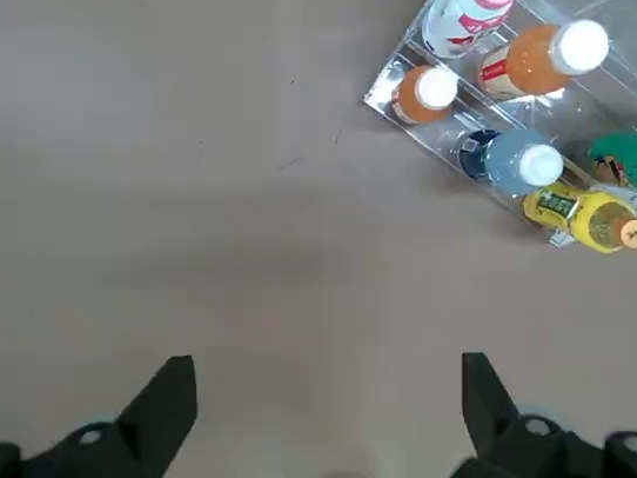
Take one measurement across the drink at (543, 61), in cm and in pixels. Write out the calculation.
Physical size: about 5.8 cm
Opposite edges: (532, 27), (553, 89)
Size in the image = sqrt((553 - 532)^2 + (89 - 27)^2) = 65 px
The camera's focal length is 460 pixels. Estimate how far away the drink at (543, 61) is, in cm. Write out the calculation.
Depth = focal length * physical size / size in the image = 460 * 5.8 / 65 = 41.0 cm
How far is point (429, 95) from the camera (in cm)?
44.1
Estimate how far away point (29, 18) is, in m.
0.62
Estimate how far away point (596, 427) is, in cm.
70.5
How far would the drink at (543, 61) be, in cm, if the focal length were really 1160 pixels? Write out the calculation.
Depth = focal length * physical size / size in the image = 1160 * 5.8 / 65 = 103.5 cm
